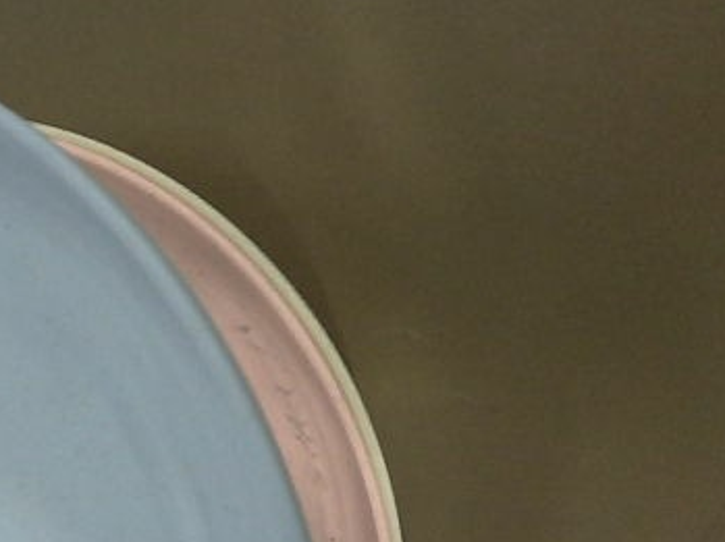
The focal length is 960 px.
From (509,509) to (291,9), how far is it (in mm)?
135

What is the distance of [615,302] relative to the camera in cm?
23.3

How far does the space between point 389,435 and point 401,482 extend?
1.3cm

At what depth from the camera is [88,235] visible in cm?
17.5

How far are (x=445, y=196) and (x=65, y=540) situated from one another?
0.388 feet

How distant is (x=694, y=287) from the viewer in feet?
0.753

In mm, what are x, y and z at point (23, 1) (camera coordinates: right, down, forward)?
(-92, -74, 251)

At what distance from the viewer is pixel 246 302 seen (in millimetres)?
229

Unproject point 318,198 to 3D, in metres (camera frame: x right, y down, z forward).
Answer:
(-0.011, -0.018, 0.243)

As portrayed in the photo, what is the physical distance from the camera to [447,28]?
23.0 centimetres

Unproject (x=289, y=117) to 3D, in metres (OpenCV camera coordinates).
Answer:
(-0.018, -0.039, 0.241)

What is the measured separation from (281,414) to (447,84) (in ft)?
0.290

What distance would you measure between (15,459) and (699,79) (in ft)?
0.542

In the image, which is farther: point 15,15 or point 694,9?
point 15,15

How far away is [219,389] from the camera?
0.564 feet

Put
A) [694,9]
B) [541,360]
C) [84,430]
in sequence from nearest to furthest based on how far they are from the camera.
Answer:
1. [84,430]
2. [694,9]
3. [541,360]

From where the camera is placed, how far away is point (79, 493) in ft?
0.574

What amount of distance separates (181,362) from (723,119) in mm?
132

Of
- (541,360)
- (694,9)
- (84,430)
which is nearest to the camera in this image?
(84,430)

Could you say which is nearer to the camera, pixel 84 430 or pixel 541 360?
pixel 84 430

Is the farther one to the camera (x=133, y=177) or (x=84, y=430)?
(x=133, y=177)

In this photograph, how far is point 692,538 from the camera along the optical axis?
24.0 cm

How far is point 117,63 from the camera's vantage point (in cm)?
24.8
